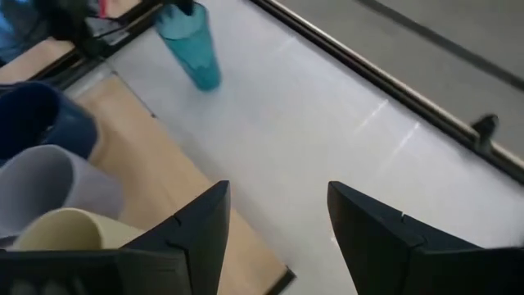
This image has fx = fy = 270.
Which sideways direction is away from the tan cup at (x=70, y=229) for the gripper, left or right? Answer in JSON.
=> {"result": "right"}
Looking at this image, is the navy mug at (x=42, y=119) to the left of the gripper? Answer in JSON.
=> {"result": true}
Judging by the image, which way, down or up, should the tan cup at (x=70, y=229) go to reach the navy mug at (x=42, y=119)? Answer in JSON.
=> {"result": "up"}
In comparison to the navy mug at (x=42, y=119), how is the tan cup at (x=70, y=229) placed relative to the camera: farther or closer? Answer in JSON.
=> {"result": "closer"}
